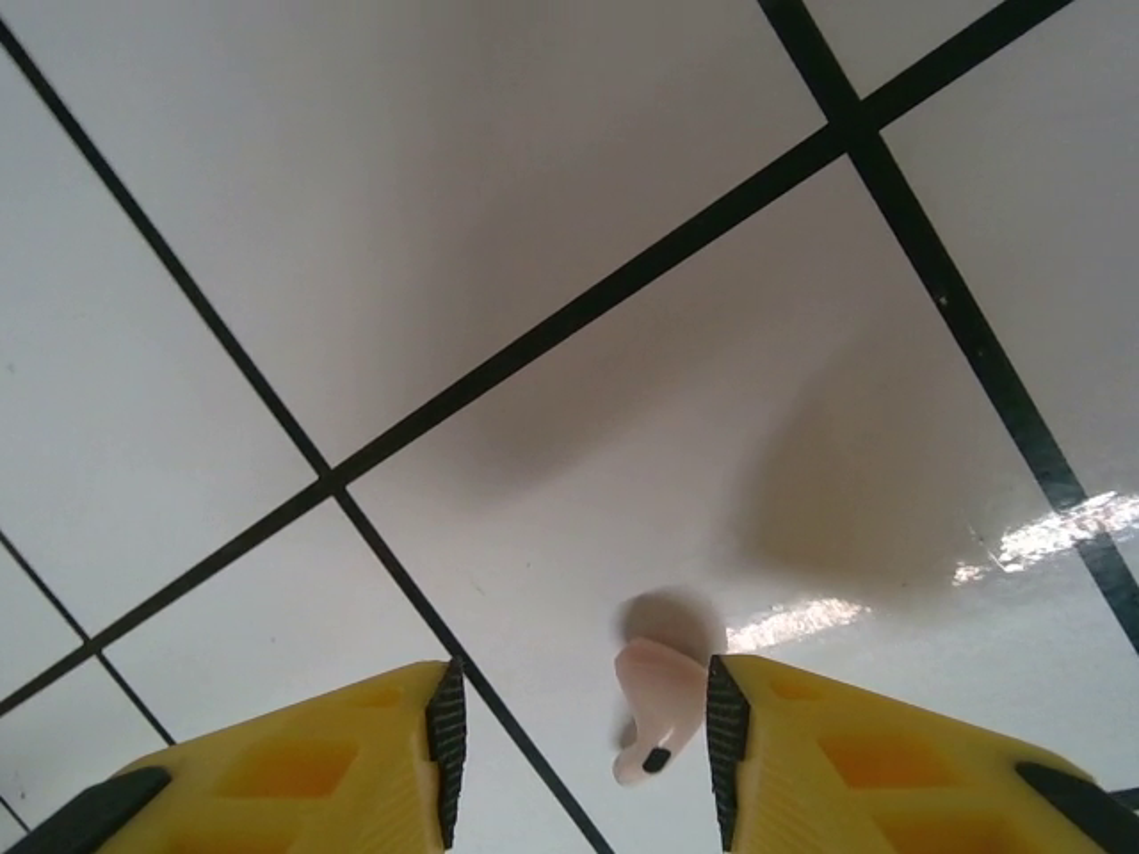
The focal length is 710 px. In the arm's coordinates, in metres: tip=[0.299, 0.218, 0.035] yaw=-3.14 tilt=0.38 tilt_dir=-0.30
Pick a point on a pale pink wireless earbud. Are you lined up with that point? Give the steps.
Pale pink wireless earbud: at (662, 680)
Going straight down, the gripper lands at: (636, 596)
Gap right in the picture ≈ 0.006 m
Gap up in the picture ≈ -0.013 m
Picture right, in the arm's axes = (cos(yaw), sin(yaw)) = (cos(-3.14), sin(-3.14)) = (-1.000, -0.002)
Picture up, in the arm's axes = (-sin(yaw), cos(yaw)) = (0.002, -1.000)
Move = gap right × picture right + gap up × picture up = 0.006 × (-1.000, -0.002) + (-0.013) × (0.002, -1.000) = (-0.006, 0.013) m
Goal = tip + move = (0.299, 0.218) + (-0.006, 0.013) = (0.293, 0.231) m
Distance to move = √((-0.006)² + 0.013²) = 0.014 m
Lined up (within 0.02 m)? 0.014 < 0.02, so yes
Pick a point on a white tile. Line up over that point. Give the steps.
White tile: at (388, 182)
Going straight down, the gripper lands at: (636, 596)
Gap right in the picture ≈ -0.037 m
Gap up in the picture ≈ 0.064 m
Picture right, in the arm's axes = (cos(yaw), sin(yaw)) = (cos(-3.14), sin(-3.14)) = (-1.000, -0.002)
Picture up, in the arm's axes = (-sin(yaw), cos(yaw)) = (0.002, -1.000)
Move = gap right × picture right + gap up × picture up = -0.037 × (-1.000, -0.002) + 0.064 × (0.002, -1.000) = (0.037, -0.064) m
Goal = tip + move = (0.299, 0.218) + (0.037, -0.064) = (0.336, 0.154) m
Distance to move = √(0.037² + (-0.064)²) = 0.074 m
Lined up before moving (within 0.02 m)? 0.074 ≥ 0.02, so no
